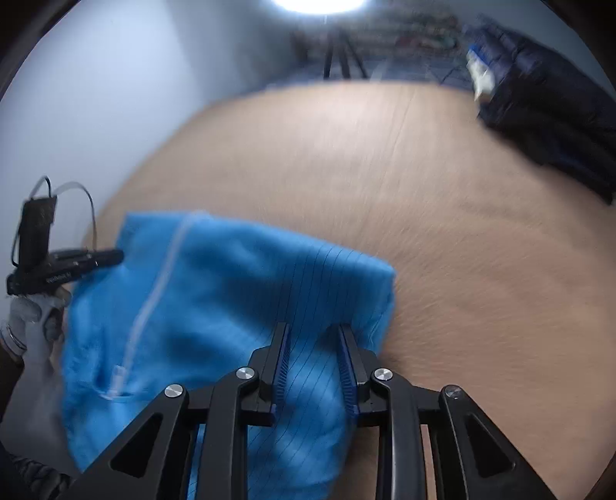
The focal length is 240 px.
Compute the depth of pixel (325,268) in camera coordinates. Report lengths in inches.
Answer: 5.1 inches
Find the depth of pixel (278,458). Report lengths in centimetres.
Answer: 8.9 centimetres
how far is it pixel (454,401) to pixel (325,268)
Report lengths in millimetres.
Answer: 92 millimetres
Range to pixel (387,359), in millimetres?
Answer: 135 millimetres
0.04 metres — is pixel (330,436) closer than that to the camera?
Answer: No
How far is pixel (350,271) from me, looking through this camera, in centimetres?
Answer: 12.5 centimetres
